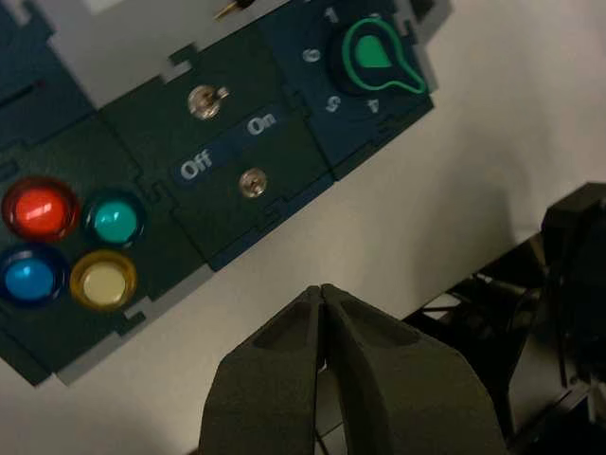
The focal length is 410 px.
The straight-line distance between pixel (368, 340) and the bottom switch located at (251, 181) is 17 cm.
The straight-line distance between pixel (160, 286) and pixel (59, 166) is 8 cm.
The straight-line distance between pixel (571, 268) and pixel (154, 166) is 36 cm.
The straight-line distance between pixel (388, 353) and pixel (541, 118) is 51 cm.
Looking through the camera, the bottom switch located at (251, 181) is about 25 cm away.
In this image, pixel (154, 166) is behind pixel (368, 340) by roughly 13 cm.
